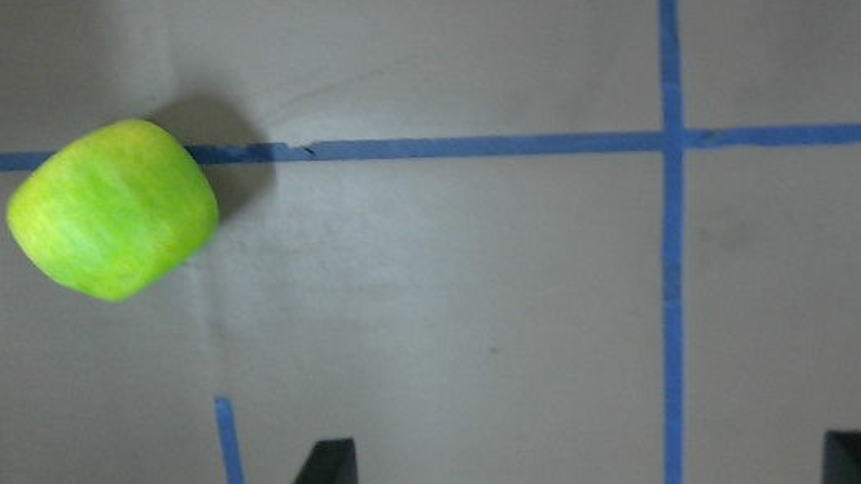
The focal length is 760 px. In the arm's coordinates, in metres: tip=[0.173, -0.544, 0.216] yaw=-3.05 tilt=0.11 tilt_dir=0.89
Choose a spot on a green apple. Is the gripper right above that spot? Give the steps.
Green apple: at (119, 209)
Where the gripper would land: (587, 209)
Gap right in the image ≈ -0.199 m
Gap up in the image ≈ 0.017 m
Image right, in the arm's axes = (cos(yaw), sin(yaw)) = (cos(-3.05), sin(-3.05)) = (-0.996, -0.091)
Image up, in the arm's axes = (-sin(yaw), cos(yaw)) = (0.091, -0.996)
Move = gap right * image right + gap up * image up = -0.199 * (-0.996, -0.091) + 0.017 * (0.091, -0.996) = (0.200, 0.001) m
New position = tip + move = (0.173, -0.544) + (0.200, 0.001) = (0.373, -0.543) m
Distance to move = sqrt(0.200^2 + 0.001^2) = 0.200 m
Lined up (within 0.02 m)? 0.200 >= 0.02, so no
